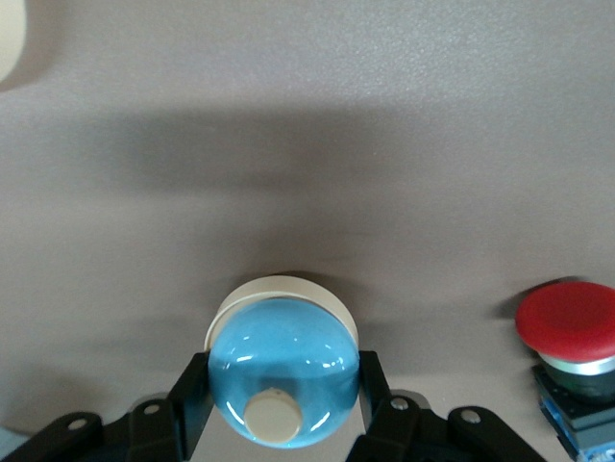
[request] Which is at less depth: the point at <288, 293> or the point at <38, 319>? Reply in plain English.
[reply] Of the point at <288, 293> and the point at <38, 319>, the shallower in depth is the point at <288, 293>.
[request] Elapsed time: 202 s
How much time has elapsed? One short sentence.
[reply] The elapsed time is 202 seconds.
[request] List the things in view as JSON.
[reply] ["red push button", "shiny blue rounded object with white knob", "black gripper fingers", "white rounded object", "grey surface"]
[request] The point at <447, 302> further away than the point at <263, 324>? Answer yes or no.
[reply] Yes.
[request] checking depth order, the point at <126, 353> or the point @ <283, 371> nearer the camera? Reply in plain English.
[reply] Between the point at <126, 353> and the point @ <283, 371>, the one that comes first in depth is the point @ <283, 371>.
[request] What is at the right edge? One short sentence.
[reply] It is a push button with a rounded red top.
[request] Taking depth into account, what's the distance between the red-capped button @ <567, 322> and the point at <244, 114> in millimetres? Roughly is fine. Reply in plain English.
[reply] The distance from the red-capped button @ <567, 322> to the point at <244, 114> is 141 mm.
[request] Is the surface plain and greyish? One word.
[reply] Yes
